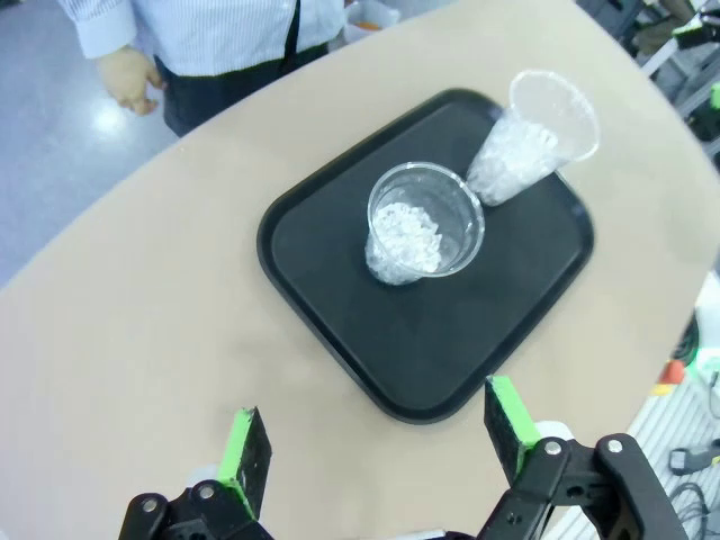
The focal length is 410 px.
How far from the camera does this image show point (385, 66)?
0.457m

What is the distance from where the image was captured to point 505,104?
1.564ft

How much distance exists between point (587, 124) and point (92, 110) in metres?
1.825

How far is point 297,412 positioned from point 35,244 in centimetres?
151.1

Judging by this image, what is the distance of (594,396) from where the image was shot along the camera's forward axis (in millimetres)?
420

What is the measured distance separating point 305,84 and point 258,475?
438mm

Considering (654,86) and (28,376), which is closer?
(28,376)

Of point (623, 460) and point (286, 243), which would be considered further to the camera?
point (286, 243)

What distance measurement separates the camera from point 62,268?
34.4 cm

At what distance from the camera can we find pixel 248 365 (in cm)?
36.6

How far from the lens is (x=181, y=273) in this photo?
0.371m

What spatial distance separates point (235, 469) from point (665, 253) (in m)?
0.618

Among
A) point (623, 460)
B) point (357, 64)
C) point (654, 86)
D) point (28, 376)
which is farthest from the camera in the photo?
point (654, 86)

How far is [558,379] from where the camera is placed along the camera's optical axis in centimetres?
41.6

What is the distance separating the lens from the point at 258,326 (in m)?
0.374

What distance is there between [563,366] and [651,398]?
270mm

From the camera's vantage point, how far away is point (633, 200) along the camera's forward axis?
1.609ft

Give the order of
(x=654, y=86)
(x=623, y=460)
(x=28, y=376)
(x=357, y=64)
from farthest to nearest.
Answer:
(x=654, y=86) > (x=357, y=64) > (x=28, y=376) > (x=623, y=460)

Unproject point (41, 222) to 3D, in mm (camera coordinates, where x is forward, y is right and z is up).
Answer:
(1215, -1296, 276)

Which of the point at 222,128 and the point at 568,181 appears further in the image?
the point at 568,181

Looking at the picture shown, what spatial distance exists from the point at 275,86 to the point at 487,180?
267mm

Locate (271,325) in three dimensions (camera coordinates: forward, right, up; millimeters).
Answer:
(376, -92, -32)

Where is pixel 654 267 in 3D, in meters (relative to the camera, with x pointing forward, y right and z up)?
(0.475, 0.403, 0.035)
